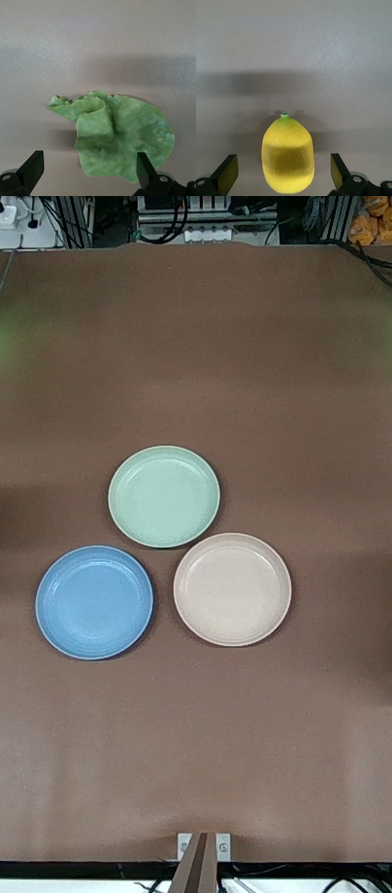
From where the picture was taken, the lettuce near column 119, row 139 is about 18.1cm away.
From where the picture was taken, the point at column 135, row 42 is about 16.4cm away.
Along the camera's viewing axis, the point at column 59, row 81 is 17.6cm out.
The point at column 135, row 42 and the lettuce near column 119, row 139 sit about 10.7cm from each other.
